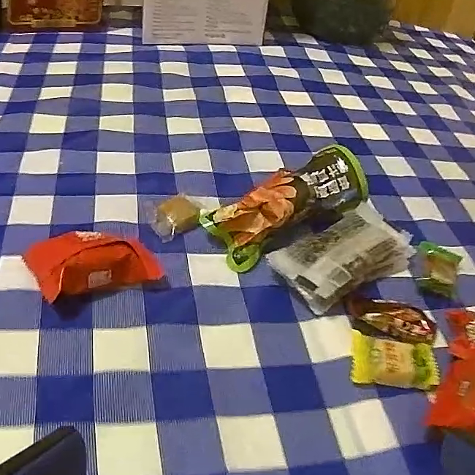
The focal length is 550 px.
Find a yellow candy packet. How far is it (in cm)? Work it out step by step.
Location: (390, 362)
Endpoints: (393, 386), (397, 341)
Size in pixels = sqrt((397 - 393)^2 + (386 - 341)^2) = 45 px
True size ≈ 2.3 cm
Depth = focal length * true size / size in pixels = 550 * 2.3 / 45 = 28.1 cm
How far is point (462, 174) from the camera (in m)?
0.44
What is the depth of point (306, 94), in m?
0.49
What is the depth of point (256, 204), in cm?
31.7
